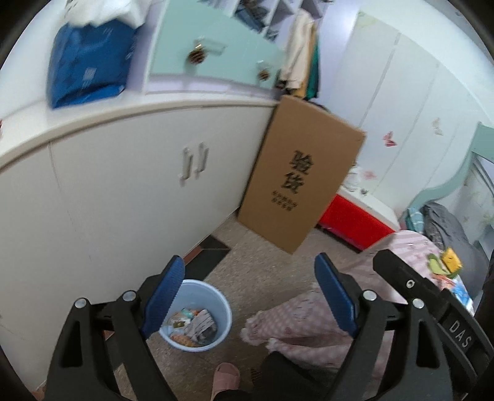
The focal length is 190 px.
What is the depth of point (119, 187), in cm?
34.6
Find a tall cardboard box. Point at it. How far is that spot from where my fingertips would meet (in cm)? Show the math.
Where the fingertips would meet: at (248, 255), depth ≈ 13.1 cm
Tall cardboard box: at (309, 150), depth ≈ 84.2 cm
Forward = object depth - fingertip depth = 84.2 - 13.1 = 71.1 cm
Right of the fingertips ≈ 28.9 cm
Down from the fingertips ≈ -29.6 cm
Total distance = √(forward² + right² + down²) = √(71.1² + 28.9² + (-29.6)²) = 82.3 cm
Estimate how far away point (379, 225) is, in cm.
115.2
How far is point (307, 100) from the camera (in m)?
1.057
